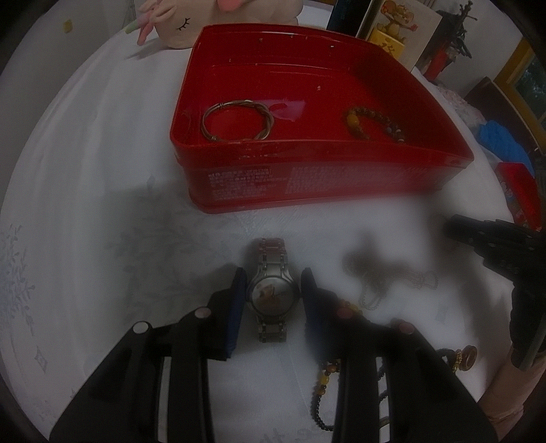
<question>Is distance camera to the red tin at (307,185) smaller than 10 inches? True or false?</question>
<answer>true</answer>
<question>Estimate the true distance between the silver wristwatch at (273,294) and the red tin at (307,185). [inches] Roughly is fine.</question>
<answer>3 inches</answer>
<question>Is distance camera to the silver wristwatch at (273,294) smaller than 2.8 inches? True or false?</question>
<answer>false</answer>
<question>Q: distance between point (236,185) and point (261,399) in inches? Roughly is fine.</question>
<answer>5 inches</answer>
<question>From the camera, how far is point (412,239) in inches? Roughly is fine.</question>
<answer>6 inches</answer>
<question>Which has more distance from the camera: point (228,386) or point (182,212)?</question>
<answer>point (182,212)</answer>
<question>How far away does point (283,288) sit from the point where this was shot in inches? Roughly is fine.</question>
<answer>5 inches</answer>
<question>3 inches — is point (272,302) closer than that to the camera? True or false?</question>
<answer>false</answer>
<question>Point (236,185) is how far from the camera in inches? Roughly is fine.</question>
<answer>4 inches</answer>
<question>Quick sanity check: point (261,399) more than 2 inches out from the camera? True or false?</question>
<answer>true</answer>
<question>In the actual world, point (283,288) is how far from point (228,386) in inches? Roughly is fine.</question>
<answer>3 inches</answer>
